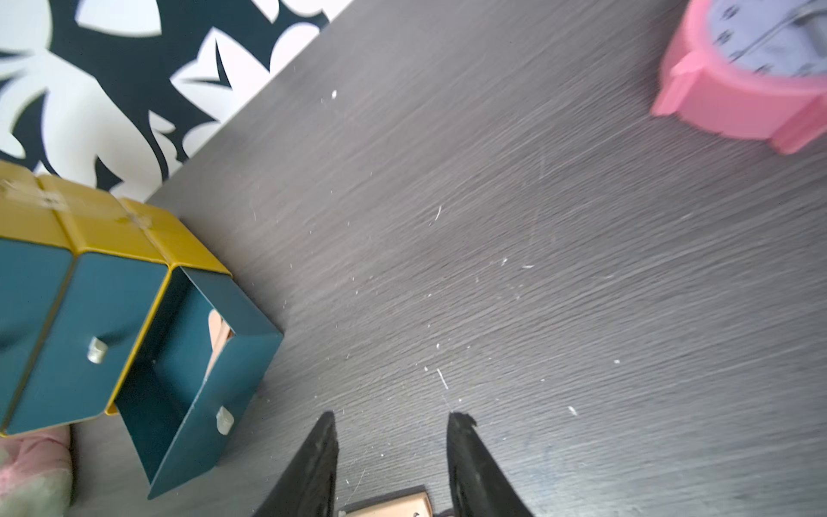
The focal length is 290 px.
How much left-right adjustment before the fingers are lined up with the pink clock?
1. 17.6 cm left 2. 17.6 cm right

2. 17.6 cm right

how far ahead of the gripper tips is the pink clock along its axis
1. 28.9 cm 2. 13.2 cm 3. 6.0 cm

2. 13.2 cm

